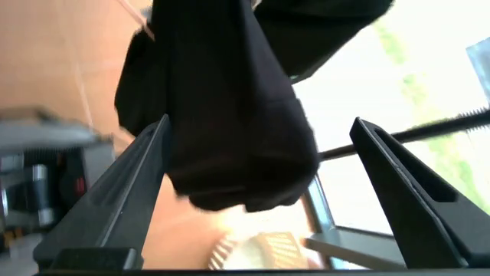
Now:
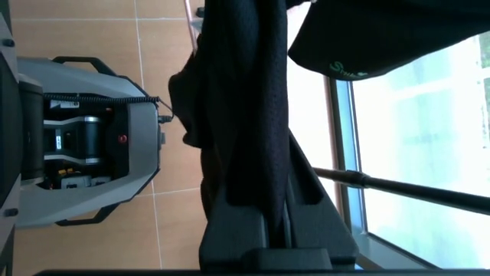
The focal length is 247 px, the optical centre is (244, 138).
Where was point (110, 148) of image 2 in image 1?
[66, 199]
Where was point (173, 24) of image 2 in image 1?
[117, 65]
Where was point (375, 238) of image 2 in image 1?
[343, 228]
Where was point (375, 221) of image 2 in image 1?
[340, 214]
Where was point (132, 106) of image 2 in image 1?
[85, 149]
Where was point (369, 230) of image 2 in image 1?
[336, 224]
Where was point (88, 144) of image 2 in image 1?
[40, 200]
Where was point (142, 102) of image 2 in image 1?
[95, 145]
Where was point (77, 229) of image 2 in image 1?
out of view
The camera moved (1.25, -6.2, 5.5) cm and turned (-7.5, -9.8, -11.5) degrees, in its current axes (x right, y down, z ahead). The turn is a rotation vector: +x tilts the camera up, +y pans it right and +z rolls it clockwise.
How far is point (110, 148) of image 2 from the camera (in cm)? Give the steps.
Same point in image 1: (66, 199)
Lens distortion: small
With the camera's turn undone = (66, 199) rotated by (7.5, 9.8, 11.5) degrees = (121, 133)
Parallax in y = 133 - 148 = -15 px
Pixels from centre = 133 - 138 = -5 px
Depth = (focal length × move down - pixels from centre × move ahead) / parallax = (247 × (-6.2) - (-5) × 5.5) / (-15) = (-1531.4 - (-27.5)) / (-15) = -1503.9 / (-15) = 100.3 cm
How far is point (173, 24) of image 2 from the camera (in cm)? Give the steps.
Same point in image 1: (117, 65)
Lens distortion: small
With the camera's turn undone = (117, 65) rotated by (7.5, 9.8, 11.5) degrees = (181, 15)
Parallax in y = 15 - 24 = -9 px, too small to triangulate
Depth by eye ≈ 113.7 cm
